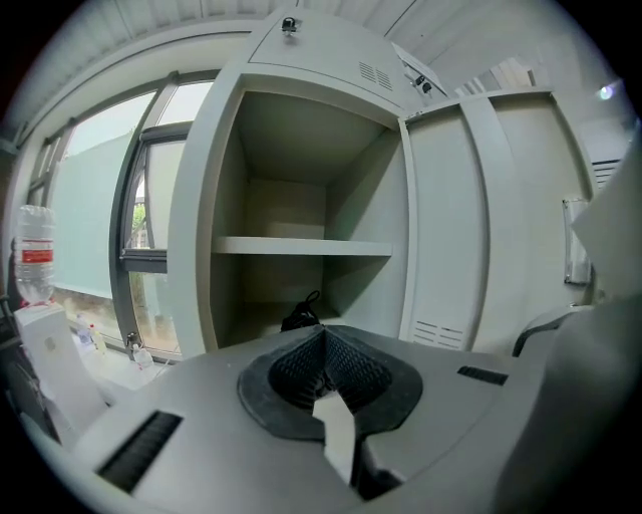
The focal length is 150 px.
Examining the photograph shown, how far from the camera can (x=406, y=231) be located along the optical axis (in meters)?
0.213

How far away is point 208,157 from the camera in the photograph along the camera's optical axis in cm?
10.8

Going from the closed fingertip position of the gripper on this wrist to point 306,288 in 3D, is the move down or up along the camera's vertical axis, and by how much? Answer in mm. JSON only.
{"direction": "down", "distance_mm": 77}

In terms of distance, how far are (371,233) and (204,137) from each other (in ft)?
1.007

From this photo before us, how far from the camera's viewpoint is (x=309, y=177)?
0.488 meters

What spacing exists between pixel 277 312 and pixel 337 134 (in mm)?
498

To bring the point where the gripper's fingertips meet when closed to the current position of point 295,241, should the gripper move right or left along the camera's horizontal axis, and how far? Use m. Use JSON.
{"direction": "left", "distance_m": 0.040}

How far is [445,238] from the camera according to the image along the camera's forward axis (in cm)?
16.4

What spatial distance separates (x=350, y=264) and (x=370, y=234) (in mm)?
110

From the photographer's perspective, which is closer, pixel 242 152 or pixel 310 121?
pixel 310 121

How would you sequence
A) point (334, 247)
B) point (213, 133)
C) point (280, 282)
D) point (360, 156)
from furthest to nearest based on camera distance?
point (280, 282) → point (360, 156) → point (334, 247) → point (213, 133)

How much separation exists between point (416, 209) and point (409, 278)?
0.096 meters

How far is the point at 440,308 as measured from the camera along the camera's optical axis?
0.541 feet

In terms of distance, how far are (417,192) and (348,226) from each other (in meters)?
0.224

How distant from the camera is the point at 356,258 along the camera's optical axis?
0.361 metres

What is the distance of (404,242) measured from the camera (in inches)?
8.60

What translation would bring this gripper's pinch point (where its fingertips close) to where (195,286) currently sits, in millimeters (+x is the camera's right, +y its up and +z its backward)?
(-121, 25, -2)

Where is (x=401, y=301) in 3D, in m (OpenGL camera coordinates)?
(0.128, -0.074, -0.218)

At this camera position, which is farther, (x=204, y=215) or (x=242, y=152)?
(x=242, y=152)

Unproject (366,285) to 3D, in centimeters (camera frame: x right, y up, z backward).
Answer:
(9.9, -6.7, -31.8)

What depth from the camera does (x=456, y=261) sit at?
0.152 meters

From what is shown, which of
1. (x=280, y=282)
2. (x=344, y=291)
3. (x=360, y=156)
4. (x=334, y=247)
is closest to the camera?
(x=334, y=247)

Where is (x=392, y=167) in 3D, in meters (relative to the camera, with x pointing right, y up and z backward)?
(0.128, 0.157, -0.233)

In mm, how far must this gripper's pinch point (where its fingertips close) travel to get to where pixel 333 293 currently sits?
390

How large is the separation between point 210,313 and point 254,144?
0.362 meters

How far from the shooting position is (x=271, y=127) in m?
0.238

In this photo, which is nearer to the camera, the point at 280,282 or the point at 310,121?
the point at 310,121
